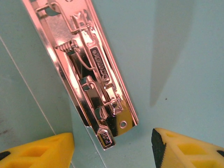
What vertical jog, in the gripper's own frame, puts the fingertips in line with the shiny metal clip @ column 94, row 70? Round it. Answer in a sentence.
In the gripper frame, the vertical correction needed to align with the shiny metal clip @ column 94, row 70 is 4 cm up.
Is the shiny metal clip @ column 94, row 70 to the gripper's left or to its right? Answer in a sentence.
To bring the tool in line with the shiny metal clip @ column 94, row 70, nudge it left.
